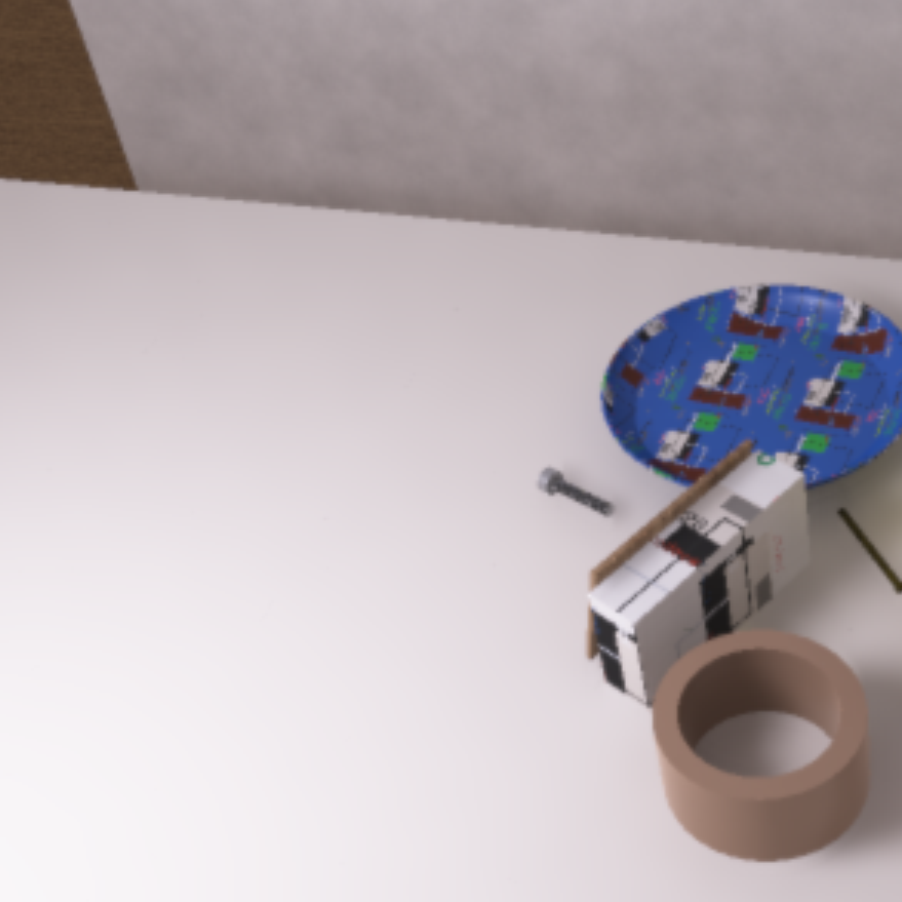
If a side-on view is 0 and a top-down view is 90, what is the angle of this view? 41 degrees
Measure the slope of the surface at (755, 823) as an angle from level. 90 degrees
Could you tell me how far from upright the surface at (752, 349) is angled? 90 degrees
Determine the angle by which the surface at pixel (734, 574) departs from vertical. 0 degrees
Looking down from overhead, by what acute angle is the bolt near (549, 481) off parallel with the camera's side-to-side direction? 43 degrees
